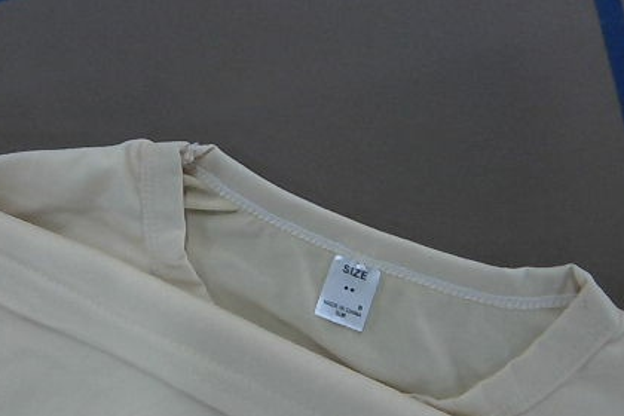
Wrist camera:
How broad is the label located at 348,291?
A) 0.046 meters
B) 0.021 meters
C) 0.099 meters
B
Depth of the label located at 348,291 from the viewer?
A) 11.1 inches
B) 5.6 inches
A
